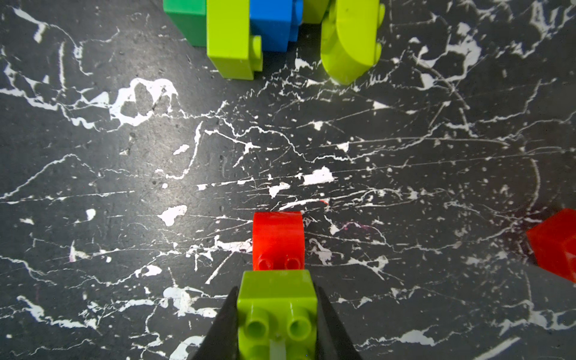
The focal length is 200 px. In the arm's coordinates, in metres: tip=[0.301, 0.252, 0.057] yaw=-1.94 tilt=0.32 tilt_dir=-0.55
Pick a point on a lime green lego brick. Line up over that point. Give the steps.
Lime green lego brick: pixel (277, 304)
Spot straight below the gripper: (281, 298)
Error right in the picture ≈ -0.003 m
Error up in the picture ≈ 0.010 m, ignoring height (the point only appears below the landing spot because of the viewpoint)
Picture right, in the arm's axes = (cos(yaw), sin(yaw)) = (cos(-1.94), sin(-1.94)) = (-0.361, -0.933)
Picture up, in the arm's axes = (-sin(yaw), cos(yaw)) = (0.933, -0.361)
Move = error right × picture right + error up × picture up = -0.003 × (-0.361, -0.933) + 0.010 × (0.933, -0.361) = (0.010, -0.001) m
New position = tip + move = (0.301, 0.252) + (0.010, -0.001) = (0.311, 0.251) m
Distance to move = √(0.010² + (-0.001)²) = 0.010 m
Lined up already (within 0.02 m)? 0.010 < 0.02, so yes
